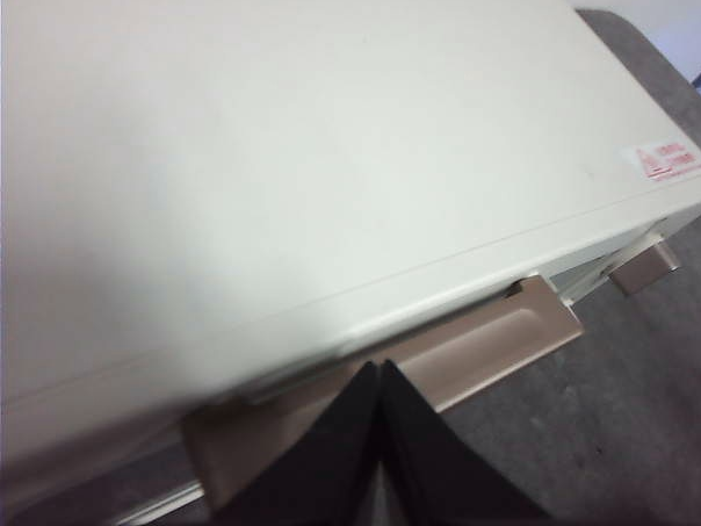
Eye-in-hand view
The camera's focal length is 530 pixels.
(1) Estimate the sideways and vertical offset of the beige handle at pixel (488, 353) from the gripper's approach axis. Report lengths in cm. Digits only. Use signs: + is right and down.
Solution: [3.4, 2.1]
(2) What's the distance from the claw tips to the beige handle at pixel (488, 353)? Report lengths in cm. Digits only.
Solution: 5.9
